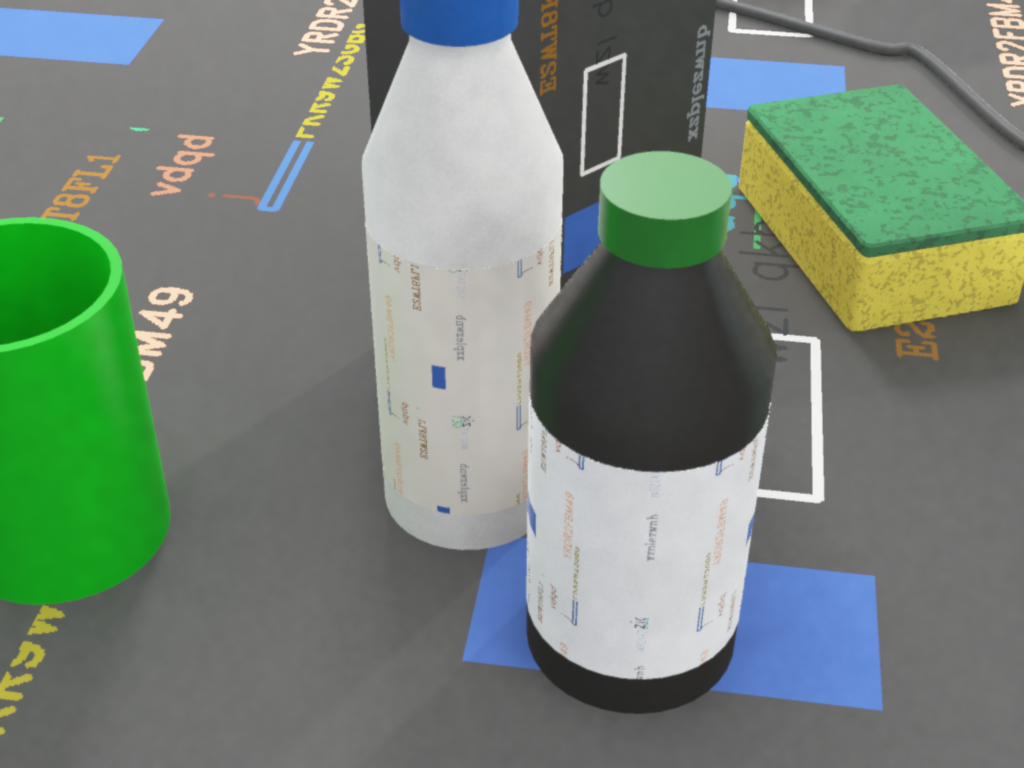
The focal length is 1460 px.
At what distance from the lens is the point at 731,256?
0.582 meters

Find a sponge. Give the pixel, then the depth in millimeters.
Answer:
(883, 206), 537 millimeters

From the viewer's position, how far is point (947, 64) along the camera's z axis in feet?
2.343

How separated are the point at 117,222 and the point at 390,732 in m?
0.289

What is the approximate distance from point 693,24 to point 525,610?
0.197 meters

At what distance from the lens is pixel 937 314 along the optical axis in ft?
1.792

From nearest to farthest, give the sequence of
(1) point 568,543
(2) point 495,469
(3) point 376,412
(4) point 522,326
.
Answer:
(1) point 568,543 → (4) point 522,326 → (2) point 495,469 → (3) point 376,412

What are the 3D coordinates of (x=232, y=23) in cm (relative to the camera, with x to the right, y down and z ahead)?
(-14.3, -18.5, 74.8)

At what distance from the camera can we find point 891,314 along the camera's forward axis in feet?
1.770

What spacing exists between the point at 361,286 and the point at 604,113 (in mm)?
141

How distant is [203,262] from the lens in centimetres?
57.8

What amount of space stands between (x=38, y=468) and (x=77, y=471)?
0.037ft

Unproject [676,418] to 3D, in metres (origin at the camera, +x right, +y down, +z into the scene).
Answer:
(0.038, 0.008, 0.338)

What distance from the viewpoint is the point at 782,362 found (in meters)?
0.528

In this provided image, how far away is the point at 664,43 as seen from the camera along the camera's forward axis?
0.470 metres

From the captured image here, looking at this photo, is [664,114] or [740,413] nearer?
[740,413]

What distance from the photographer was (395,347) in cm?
41.4

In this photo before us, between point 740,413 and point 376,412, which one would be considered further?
point 376,412
